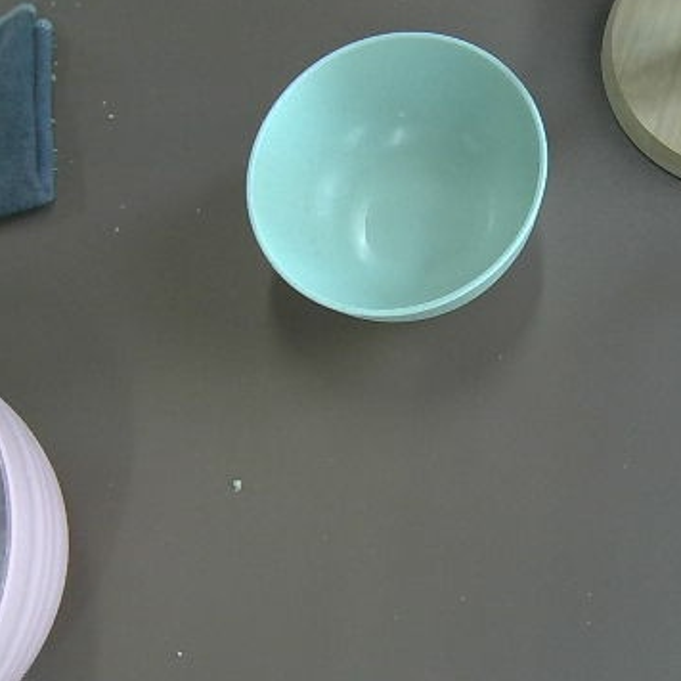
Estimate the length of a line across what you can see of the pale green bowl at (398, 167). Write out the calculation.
True size ≈ 13.2 cm
Edge pixels: (332, 307), (464, 43)
Size in pixels = sqrt((464 - 332)^2 + (307 - 43)^2) = 295 px
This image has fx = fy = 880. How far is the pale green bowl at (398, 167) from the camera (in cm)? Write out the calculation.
Depth = focal length * true size / size in pixels = 880 * 13.2 / 295 = 39.4 cm
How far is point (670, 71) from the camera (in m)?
0.422
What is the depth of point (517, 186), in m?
0.397
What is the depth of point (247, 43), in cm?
48.4
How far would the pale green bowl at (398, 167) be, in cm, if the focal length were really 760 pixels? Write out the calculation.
Depth = focal length * true size / size in pixels = 760 * 13.2 / 295 = 34.0 cm
